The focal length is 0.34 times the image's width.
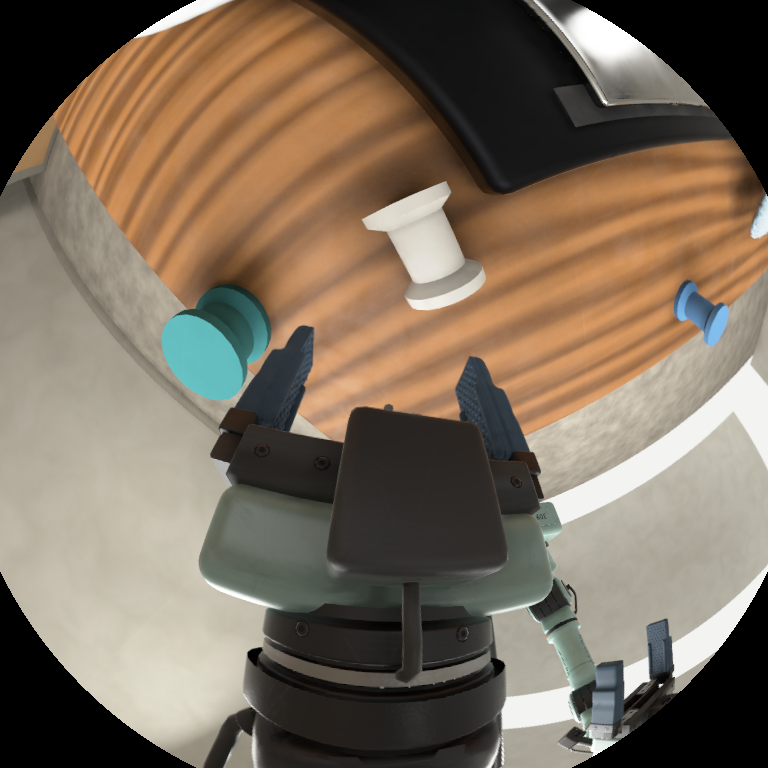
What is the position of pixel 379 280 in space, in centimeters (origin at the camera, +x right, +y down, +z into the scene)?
(-0.4, -8.5, 20.1)

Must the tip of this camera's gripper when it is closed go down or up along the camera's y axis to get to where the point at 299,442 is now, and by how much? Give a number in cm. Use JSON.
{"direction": "down", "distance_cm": 3.2}

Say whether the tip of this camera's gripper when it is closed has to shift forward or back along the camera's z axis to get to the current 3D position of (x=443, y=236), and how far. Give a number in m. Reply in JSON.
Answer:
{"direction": "back", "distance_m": 0.022}

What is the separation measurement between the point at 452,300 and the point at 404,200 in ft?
0.219

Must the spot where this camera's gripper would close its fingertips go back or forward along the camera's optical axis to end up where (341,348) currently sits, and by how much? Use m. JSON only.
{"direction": "forward", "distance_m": 0.088}

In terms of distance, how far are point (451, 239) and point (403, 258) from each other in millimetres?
34

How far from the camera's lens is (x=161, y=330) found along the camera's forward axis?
108.6 centimetres

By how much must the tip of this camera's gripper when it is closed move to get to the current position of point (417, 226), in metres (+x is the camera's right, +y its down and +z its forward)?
(0.016, -0.076, -0.028)

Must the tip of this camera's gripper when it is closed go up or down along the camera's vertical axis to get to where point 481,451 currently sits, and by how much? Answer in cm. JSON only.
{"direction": "down", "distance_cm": 3.0}

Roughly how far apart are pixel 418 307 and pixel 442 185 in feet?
0.267

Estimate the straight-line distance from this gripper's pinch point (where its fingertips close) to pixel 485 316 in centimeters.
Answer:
11.7

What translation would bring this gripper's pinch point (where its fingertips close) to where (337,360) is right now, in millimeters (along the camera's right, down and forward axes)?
(-50, -8, 98)

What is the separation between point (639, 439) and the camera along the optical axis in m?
1.671

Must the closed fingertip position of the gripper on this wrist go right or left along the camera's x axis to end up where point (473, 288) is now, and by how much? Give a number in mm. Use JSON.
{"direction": "right", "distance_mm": 52}

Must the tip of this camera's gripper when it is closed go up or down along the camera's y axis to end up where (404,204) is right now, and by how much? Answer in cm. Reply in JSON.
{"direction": "up", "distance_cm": 8.0}

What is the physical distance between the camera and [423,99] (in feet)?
0.286

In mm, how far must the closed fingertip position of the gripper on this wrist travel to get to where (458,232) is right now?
117

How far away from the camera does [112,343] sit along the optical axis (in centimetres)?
99.1

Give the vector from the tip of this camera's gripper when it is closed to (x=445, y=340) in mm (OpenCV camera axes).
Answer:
(55, -26, 79)

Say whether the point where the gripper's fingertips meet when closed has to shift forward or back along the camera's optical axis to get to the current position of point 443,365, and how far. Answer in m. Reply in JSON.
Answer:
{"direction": "forward", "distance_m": 0.098}
